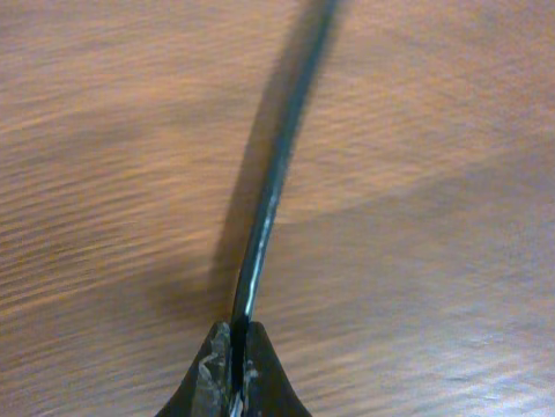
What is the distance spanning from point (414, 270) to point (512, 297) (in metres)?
0.028

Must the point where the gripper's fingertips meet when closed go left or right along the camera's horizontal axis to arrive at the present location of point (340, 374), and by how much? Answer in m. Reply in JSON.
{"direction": "right", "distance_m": 0.027}

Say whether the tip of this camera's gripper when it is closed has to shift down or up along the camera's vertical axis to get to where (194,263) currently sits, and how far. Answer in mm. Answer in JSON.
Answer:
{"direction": "up", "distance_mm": 18}

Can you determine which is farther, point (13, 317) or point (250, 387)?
point (13, 317)

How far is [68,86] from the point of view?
0.102m

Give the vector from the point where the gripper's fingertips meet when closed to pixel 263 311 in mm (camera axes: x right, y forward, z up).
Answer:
(5, 10, 5)

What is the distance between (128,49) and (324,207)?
7.2cm

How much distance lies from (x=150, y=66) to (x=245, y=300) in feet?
0.232

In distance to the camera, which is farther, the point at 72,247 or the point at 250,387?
the point at 72,247

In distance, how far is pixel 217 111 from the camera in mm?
105

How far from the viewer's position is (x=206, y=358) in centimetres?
7.1

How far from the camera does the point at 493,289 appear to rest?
109 mm

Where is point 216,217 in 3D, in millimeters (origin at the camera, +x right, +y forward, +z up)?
(-17, 104, -2)

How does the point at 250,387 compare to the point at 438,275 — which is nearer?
the point at 250,387

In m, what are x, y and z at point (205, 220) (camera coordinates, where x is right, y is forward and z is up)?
(-0.020, 0.104, -0.003)

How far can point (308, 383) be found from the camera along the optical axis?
105 mm

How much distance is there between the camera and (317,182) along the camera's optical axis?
0.349 ft

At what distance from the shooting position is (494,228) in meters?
0.110

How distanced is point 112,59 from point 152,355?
0.084m

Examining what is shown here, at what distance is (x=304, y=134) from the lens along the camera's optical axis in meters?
0.107

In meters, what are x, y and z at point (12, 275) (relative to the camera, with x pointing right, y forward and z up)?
(-0.076, 0.100, -0.019)

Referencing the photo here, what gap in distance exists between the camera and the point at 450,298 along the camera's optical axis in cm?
10.8

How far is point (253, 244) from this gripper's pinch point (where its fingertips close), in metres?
0.025

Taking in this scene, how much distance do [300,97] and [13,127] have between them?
8.3 centimetres

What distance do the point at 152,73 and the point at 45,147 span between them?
0.122ft
